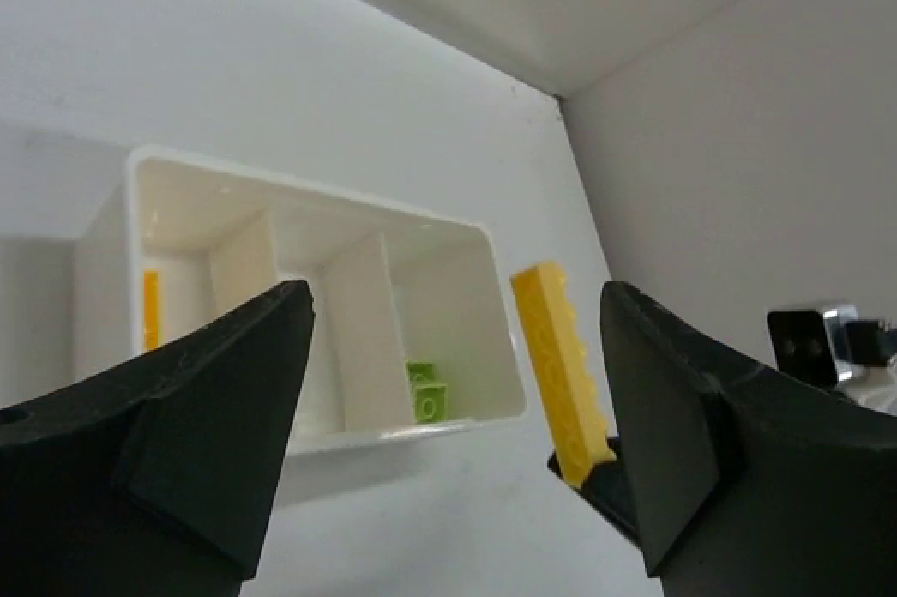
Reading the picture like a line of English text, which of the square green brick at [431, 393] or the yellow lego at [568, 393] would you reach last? the yellow lego
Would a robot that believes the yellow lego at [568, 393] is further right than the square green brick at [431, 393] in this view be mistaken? no
